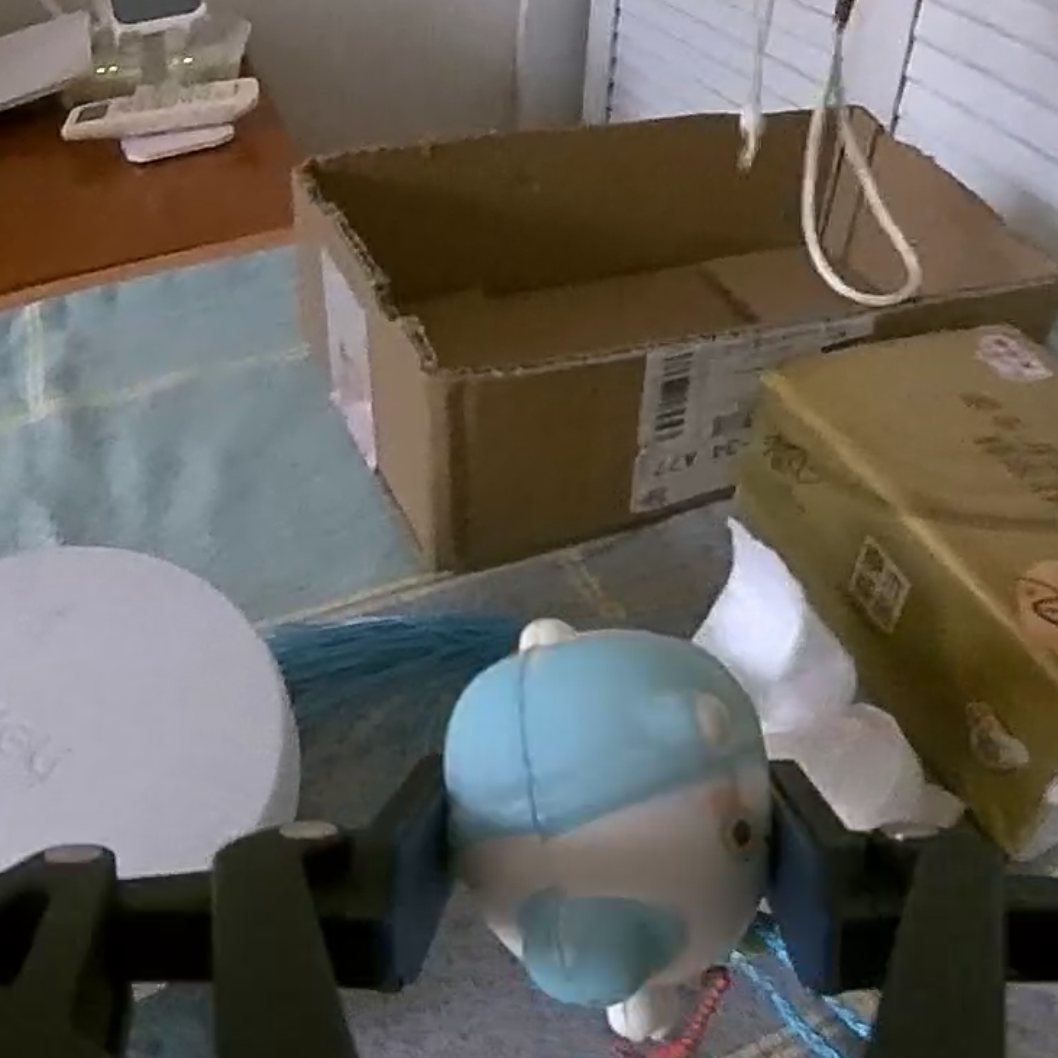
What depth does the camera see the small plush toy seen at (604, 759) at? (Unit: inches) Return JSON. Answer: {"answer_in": 5}
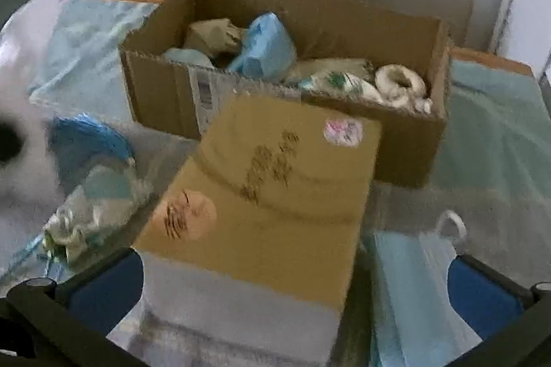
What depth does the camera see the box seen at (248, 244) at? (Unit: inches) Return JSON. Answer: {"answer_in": 8}
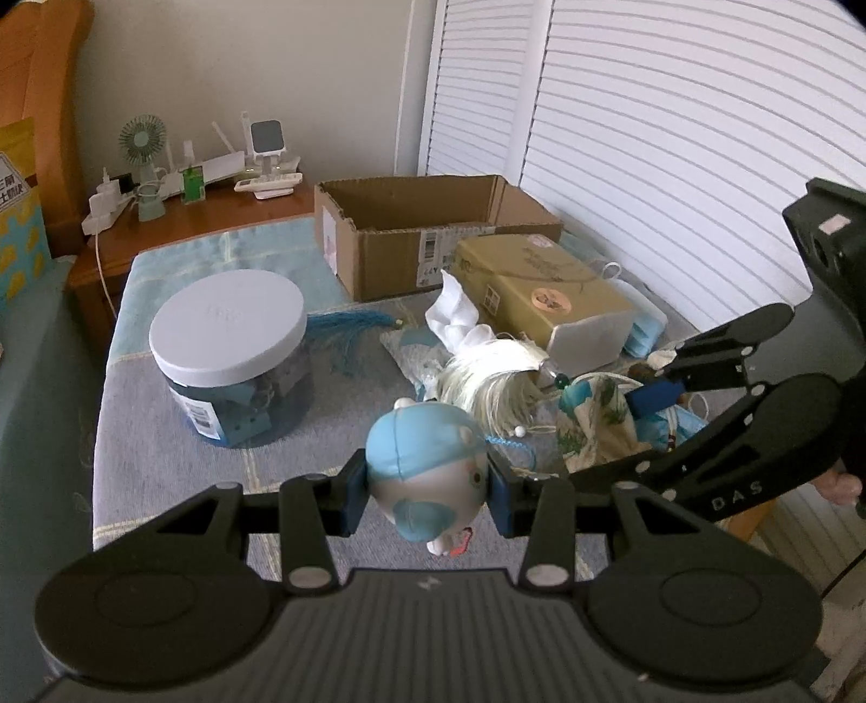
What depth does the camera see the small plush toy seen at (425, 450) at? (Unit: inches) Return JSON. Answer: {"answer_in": 5}
